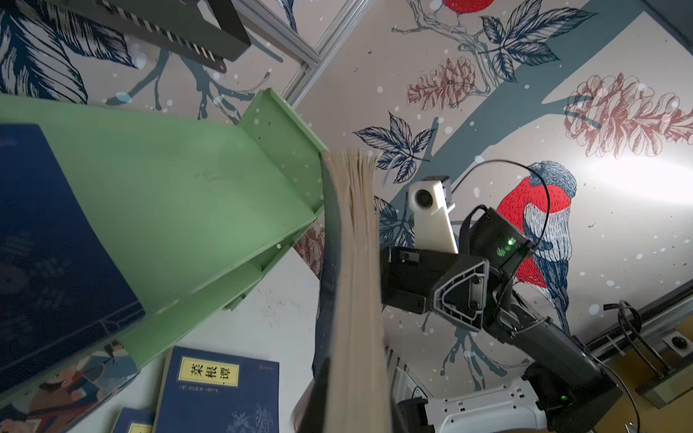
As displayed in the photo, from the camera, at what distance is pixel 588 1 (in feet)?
1.869

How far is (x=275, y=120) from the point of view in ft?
1.467

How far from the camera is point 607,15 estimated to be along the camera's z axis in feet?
1.841

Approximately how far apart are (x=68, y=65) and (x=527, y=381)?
88.7 cm

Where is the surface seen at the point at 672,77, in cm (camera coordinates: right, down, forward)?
(65.2, -26.0, 54.6)

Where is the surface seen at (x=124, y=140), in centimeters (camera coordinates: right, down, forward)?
(-20.8, -6.7, 26.2)

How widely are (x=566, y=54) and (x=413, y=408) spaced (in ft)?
2.507

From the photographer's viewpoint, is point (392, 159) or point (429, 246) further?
point (392, 159)

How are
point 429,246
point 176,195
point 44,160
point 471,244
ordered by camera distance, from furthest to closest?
point 471,244 > point 429,246 > point 176,195 > point 44,160

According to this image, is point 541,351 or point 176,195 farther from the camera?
point 541,351

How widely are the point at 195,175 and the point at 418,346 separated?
78.1 cm

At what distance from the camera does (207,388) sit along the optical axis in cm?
42.1

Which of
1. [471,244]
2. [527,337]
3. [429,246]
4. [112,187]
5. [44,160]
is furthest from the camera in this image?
[527,337]

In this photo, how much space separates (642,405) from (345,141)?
1014 mm

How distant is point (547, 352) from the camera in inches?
15.82

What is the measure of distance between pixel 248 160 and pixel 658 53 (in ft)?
2.666

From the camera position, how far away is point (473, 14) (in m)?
0.651

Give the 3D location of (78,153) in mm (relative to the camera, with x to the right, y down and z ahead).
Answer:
(-211, -47, 220)

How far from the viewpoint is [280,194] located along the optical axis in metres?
0.419

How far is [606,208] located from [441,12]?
1.902 ft

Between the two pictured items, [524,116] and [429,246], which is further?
[524,116]

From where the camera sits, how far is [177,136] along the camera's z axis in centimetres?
32.5

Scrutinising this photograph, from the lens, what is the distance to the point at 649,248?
62.5cm
